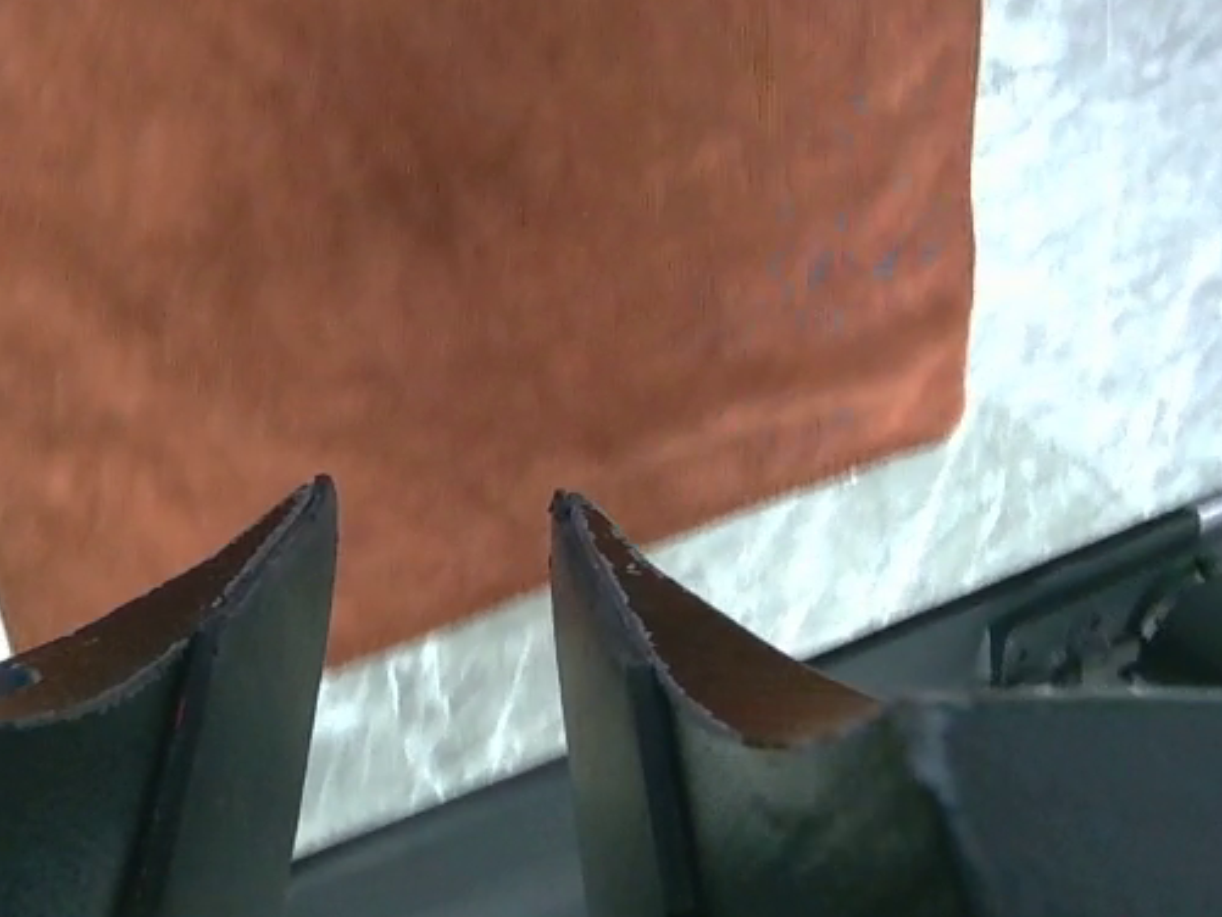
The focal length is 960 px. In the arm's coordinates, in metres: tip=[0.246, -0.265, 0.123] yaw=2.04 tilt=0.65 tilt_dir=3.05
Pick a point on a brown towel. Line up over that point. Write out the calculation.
Brown towel: at (459, 157)
Going straight down, the gripper lands at: (302, 331)
Offset right in the image: about 0.040 m
Offset up in the image: about 0.042 m
Image right, in the arm's axes = (cos(yaw), sin(yaw)) = (cos(2.04), sin(2.04)) = (-0.452, 0.892)
Image up, in the arm's axes = (-sin(yaw), cos(yaw)) = (-0.892, -0.452)
Move = offset right * image right + offset up * image up = 0.040 * (-0.452, 0.892) + 0.042 * (-0.892, -0.452) = (-0.056, 0.017) m
New position = tip + move = (0.246, -0.265) + (-0.056, 0.017) = (0.190, -0.248) m
Length of the move = sqrt((-0.056)^2 + 0.017^2) = 0.059 m
Lined up before the move (within 0.02 m)? 0.059 >= 0.02, so no
